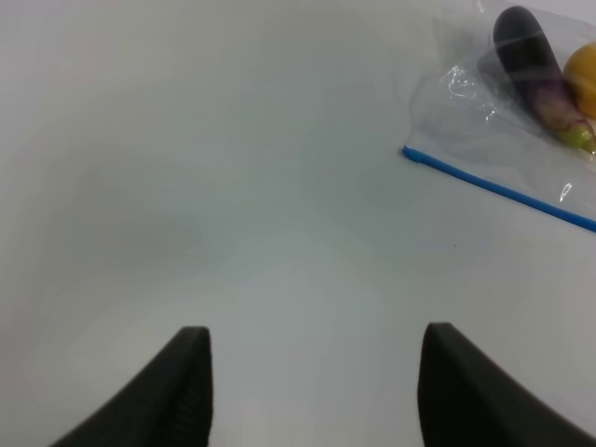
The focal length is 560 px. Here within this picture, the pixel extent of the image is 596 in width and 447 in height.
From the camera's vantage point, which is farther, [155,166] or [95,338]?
[155,166]

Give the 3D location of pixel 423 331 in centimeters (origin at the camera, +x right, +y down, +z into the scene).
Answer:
(8.0, 7.0, 37.9)

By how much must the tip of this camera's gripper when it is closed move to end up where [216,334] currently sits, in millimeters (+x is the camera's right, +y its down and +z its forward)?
(-58, 38, 234)

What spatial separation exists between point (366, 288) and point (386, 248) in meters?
0.039

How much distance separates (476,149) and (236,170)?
209 millimetres

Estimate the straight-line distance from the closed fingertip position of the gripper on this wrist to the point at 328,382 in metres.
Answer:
0.235

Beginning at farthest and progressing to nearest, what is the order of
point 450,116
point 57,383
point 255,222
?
1. point 450,116
2. point 255,222
3. point 57,383

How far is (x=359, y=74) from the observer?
0.528 meters

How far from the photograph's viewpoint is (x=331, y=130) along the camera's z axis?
47.8 cm

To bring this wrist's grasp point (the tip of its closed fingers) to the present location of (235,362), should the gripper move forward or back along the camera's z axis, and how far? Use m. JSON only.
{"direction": "forward", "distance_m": 0.225}

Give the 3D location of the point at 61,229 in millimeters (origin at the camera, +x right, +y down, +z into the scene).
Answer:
(-164, 2, 386)

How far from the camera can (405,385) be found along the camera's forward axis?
1.166 ft

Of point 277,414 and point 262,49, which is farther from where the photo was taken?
point 262,49

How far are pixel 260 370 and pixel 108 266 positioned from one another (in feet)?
0.401

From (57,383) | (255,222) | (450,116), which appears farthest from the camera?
(450,116)

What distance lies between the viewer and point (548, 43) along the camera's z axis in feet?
1.895

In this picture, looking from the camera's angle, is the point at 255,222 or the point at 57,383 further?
the point at 255,222

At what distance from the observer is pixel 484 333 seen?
15.10 inches

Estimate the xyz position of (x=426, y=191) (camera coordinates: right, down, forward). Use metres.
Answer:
(0.098, -0.028, 0.451)

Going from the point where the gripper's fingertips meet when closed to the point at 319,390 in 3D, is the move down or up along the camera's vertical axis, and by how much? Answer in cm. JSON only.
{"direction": "down", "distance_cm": 7.0}

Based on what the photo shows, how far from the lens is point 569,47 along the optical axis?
22.96 inches

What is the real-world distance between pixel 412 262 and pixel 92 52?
32.6cm

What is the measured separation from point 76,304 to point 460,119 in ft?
1.159

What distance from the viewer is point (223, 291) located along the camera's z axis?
14.78 inches

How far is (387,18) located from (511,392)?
0.557 metres

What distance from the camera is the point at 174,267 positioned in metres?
0.381

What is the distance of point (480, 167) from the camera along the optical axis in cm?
47.7
